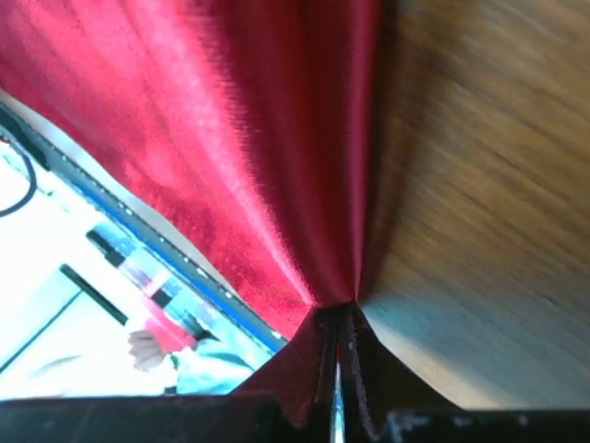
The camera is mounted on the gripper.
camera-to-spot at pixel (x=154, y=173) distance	164 mm
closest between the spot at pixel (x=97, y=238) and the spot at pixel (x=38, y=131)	The spot at pixel (x=38, y=131)
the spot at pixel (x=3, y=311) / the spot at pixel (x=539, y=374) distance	2716 mm
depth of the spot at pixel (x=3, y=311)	2415 mm
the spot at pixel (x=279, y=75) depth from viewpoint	69 mm
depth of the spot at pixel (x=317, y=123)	75 mm
